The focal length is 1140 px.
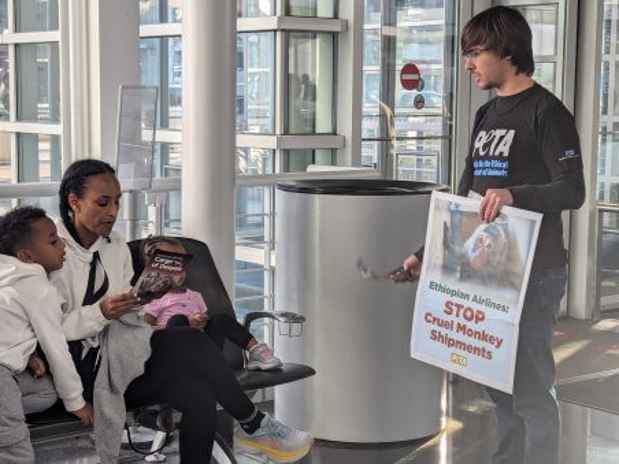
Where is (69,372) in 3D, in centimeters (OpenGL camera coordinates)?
(-70, -41, -330)

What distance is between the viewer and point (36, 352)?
335 cm

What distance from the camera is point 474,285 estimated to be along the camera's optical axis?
11.2 ft

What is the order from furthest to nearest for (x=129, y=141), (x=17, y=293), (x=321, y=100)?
1. (x=321, y=100)
2. (x=129, y=141)
3. (x=17, y=293)

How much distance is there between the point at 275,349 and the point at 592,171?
3.09 meters

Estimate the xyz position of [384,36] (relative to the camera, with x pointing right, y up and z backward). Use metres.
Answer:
(0.42, 1.09, -6.35)

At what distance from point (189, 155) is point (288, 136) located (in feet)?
5.23

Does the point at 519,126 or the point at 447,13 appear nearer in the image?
the point at 519,126

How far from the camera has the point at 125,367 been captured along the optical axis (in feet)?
11.3

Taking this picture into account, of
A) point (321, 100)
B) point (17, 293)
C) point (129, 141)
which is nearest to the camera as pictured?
point (17, 293)

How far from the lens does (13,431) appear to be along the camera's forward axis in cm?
313

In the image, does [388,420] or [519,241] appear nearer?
[519,241]

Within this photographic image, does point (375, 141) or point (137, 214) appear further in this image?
point (375, 141)

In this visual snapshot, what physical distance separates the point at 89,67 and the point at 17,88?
2.17 meters

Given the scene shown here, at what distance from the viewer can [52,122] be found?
6.83m

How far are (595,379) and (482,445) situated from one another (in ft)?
4.91

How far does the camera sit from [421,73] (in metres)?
6.56

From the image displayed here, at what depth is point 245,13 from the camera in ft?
20.0

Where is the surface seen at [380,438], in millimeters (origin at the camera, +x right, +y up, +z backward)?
(278, -816, -4495)

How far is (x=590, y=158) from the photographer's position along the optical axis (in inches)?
275

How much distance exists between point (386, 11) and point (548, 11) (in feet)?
3.86

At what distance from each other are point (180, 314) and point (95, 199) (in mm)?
582

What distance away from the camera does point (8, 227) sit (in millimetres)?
3321
